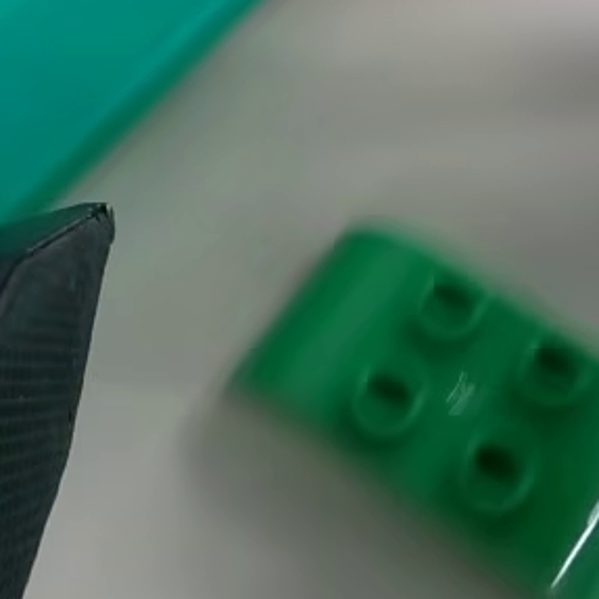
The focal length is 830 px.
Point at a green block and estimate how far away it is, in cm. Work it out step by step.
Location: (472, 412)
Opposite edges: (414, 503), (548, 322)
Apparent size = √((548 - 414)² + (503 - 322)²) = 225 px
Real size ≈ 3.6 cm
Distance = focal length · real size / apparent size = 830 · 3.6 / 225 = 13.3 cm
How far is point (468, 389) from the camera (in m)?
0.13
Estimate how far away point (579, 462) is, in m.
0.12
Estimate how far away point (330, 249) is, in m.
0.15
